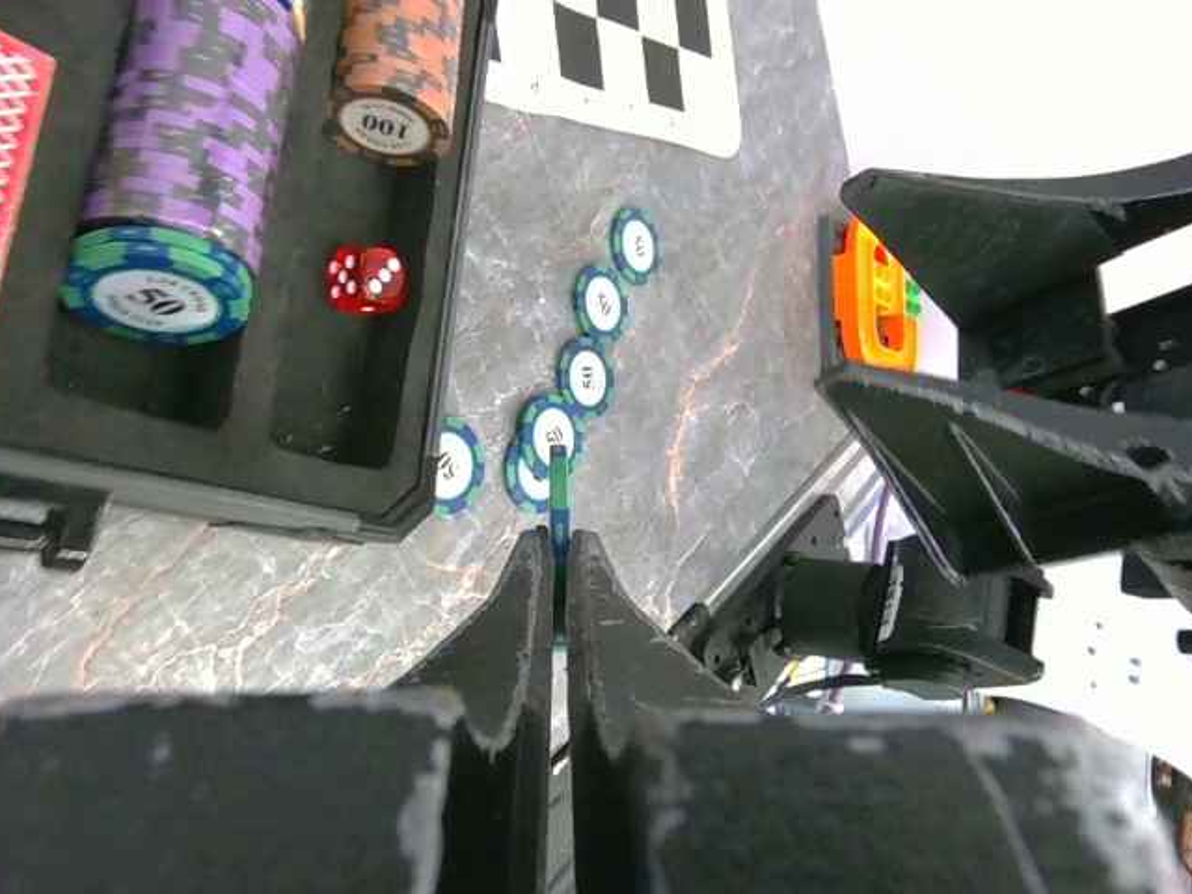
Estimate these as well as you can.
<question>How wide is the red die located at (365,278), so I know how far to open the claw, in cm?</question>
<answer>~2.3 centimeters</answer>
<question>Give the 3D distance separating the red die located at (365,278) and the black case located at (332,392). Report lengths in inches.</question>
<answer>~1.4 inches</answer>
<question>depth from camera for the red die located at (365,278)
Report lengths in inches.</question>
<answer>~9.4 inches</answer>
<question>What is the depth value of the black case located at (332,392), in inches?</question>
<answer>~9.7 inches</answer>
